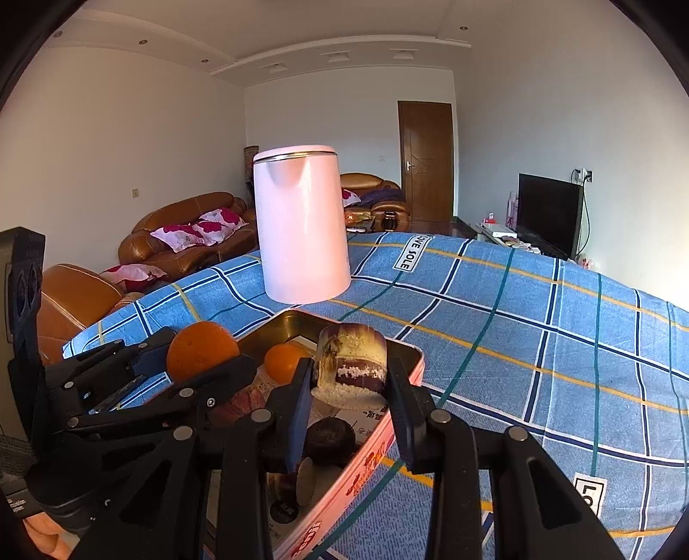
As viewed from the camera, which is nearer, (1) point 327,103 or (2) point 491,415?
(2) point 491,415

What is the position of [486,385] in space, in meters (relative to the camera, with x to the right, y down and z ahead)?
(0.128, 0.081, 0.210)

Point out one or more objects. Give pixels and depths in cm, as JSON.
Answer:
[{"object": "dark round fruit", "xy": [331, 438], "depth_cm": 15.4}]

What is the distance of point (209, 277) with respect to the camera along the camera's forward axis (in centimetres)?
40.3

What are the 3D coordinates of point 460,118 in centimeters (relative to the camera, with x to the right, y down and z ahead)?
(176.2, -278.5, 317.3)

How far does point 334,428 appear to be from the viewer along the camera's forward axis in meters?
0.162

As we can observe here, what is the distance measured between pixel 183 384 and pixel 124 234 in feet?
9.358

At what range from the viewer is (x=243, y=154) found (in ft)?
12.299

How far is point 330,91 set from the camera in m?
3.309

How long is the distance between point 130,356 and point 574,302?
0.465m

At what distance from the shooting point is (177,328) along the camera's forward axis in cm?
31.8

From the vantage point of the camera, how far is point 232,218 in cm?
274.4

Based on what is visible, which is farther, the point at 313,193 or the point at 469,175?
the point at 469,175

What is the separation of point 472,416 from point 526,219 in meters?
2.014

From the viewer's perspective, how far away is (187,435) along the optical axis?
6.2 centimetres

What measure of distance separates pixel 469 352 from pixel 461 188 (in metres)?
4.247

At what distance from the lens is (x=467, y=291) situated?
0.343m

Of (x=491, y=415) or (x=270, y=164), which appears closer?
(x=491, y=415)
